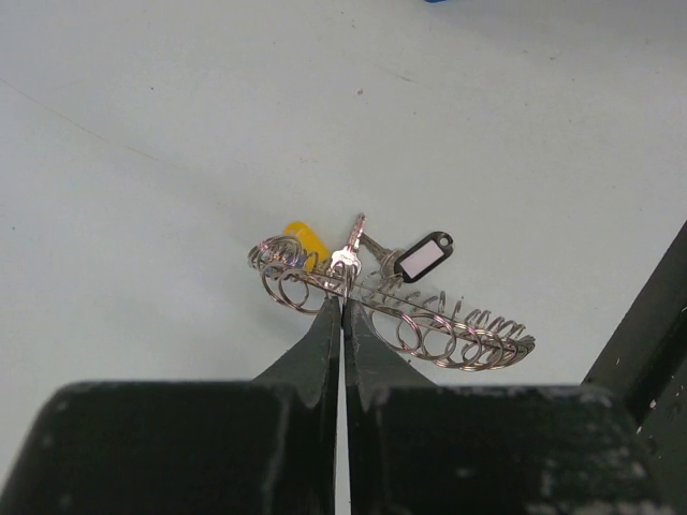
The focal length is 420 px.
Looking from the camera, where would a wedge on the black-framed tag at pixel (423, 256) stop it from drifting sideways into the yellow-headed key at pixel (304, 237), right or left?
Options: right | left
left
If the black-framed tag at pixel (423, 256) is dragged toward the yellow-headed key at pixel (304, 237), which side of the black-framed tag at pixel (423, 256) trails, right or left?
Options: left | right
right
